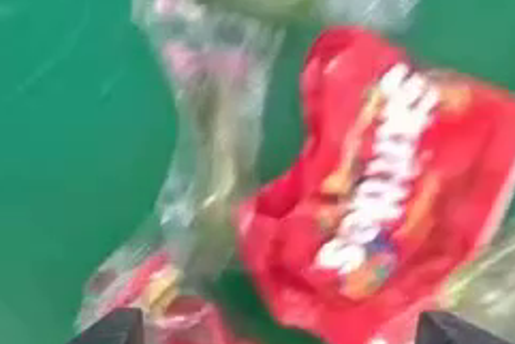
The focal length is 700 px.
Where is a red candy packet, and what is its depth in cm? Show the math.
Pixel: (379, 212)
Endpoints: (308, 330), (437, 70)
Size in the image = sqrt((437 - 308)^2 + (330 - 70)^2) = 290 px
True size: about 7.8 cm
Distance = focal length * true size / size in the image = 700 * 7.8 / 290 = 18.8 cm
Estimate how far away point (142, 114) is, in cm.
19.8
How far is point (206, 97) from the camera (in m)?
0.191
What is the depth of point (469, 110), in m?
0.186
